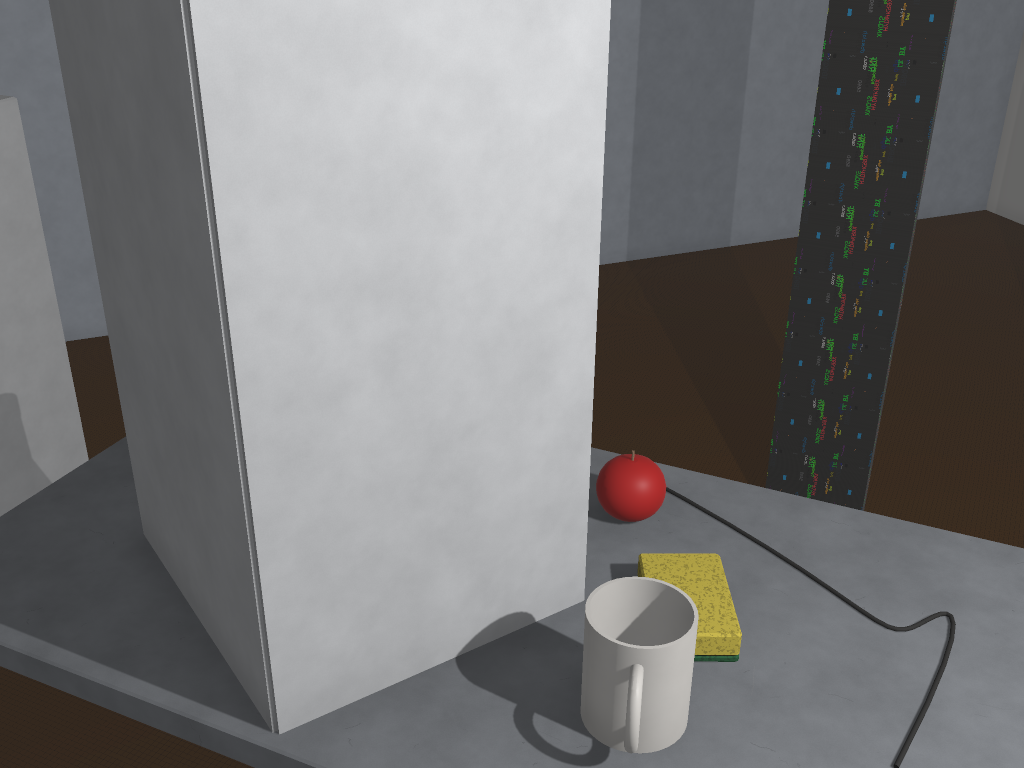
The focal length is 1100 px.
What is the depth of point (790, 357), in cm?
242.5
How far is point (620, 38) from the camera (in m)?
3.702
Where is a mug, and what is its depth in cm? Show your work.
Position in the image: (636, 666)
Endpoints: (634, 752), (643, 577)
Apparent size = sqrt((643 - 634)^2 + (752 - 577)^2) = 175 px
Real size ≈ 13.5 cm
Distance = focal length * real size / apparent size = 1100 * 13.5 / 175 = 84.9 cm
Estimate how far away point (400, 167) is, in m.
0.704
